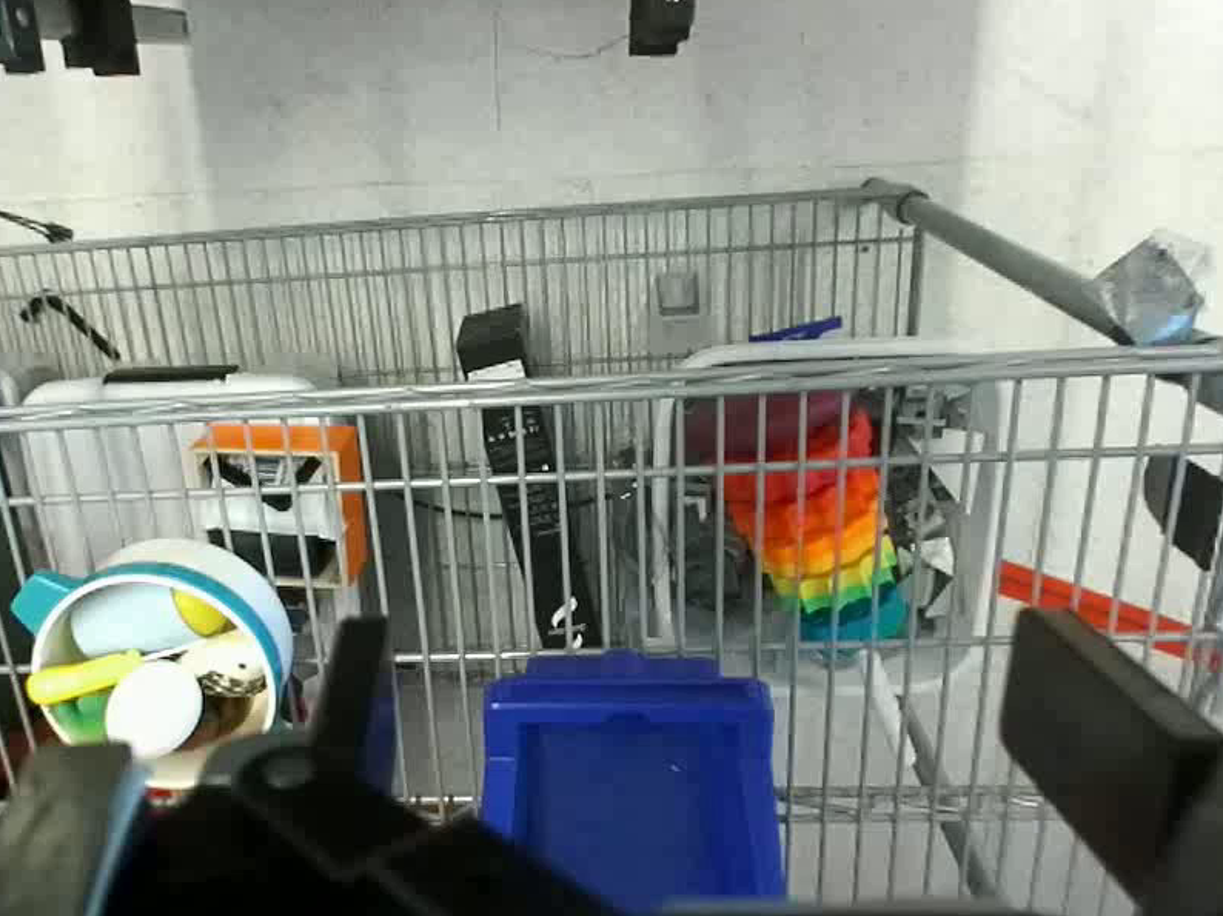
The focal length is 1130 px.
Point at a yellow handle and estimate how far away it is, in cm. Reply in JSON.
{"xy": [67, 681], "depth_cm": 56.3}
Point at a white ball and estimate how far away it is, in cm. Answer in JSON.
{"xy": [156, 696], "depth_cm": 55.2}
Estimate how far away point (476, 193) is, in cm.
120.6
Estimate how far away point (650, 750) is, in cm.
53.1
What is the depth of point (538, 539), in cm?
108.5
